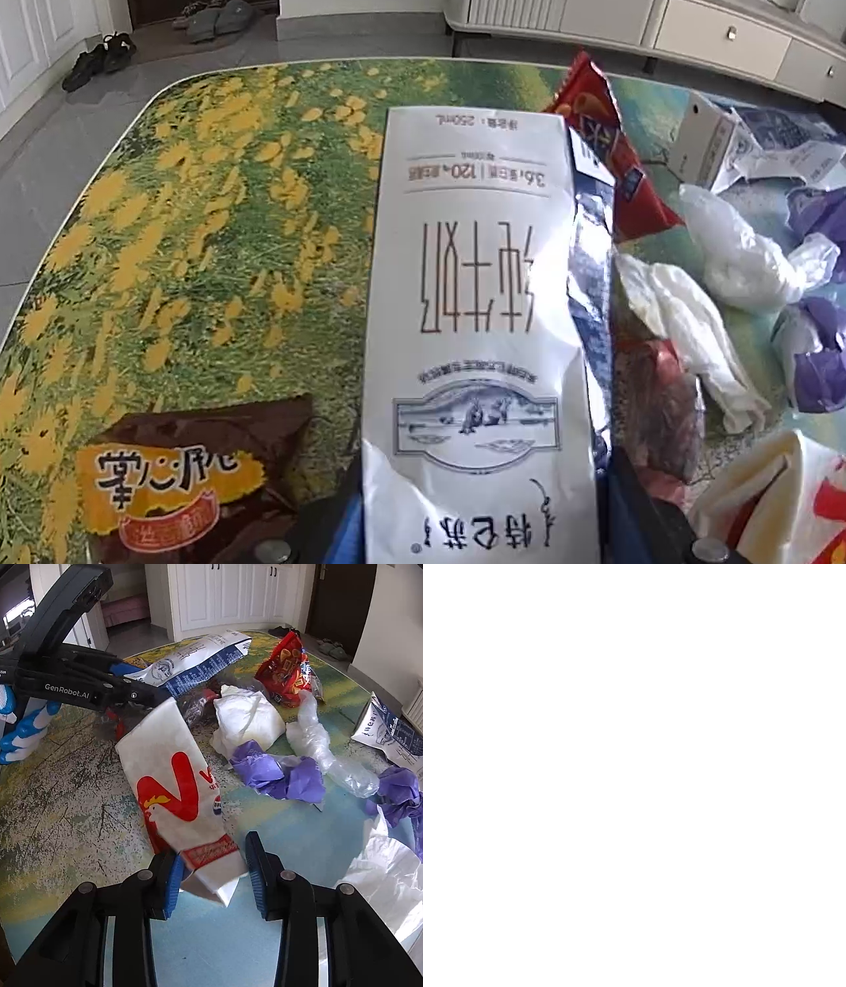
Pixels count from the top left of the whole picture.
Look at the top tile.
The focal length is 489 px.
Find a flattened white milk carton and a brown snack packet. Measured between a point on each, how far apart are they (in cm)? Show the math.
Flattened white milk carton: at (479, 302), depth ≈ 10.9 cm
Brown snack packet: at (181, 486), depth ≈ 10.3 cm
Gap in the image plane ≈ 9.0 cm
Depth gap = 10.9 − 10.3 = 0.6 cm
Straight-line distance = √(gap in the image plane² + depth gap²) = √(9.0² + 0.6²) = 9.0 cm
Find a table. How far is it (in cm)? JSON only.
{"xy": [197, 238], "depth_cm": 19.3}
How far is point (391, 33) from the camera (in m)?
1.471
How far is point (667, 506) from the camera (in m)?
0.091
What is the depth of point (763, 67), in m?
1.425
